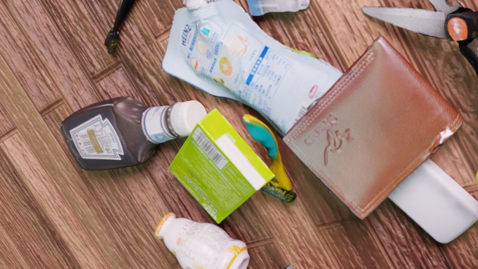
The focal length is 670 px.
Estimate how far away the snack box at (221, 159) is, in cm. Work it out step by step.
Opposite edges: (197, 121), (258, 190)
Physical size: about 9.3 cm
Apparent size = sqrt((258 - 197)^2 + (190 - 121)^2) = 92 px
Distance = focal length * physical size / apparent size = 670 * 9.3 / 92 = 67.7 cm
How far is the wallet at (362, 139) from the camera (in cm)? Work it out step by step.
Opposite edges: (425, 78), (322, 182)
Physical size: about 12.2 cm
Apparent size = sqrt((425 - 322)^2 + (182 - 78)^2) = 146 px
Distance = focal length * physical size / apparent size = 670 * 12.2 / 146 = 56.0 cm
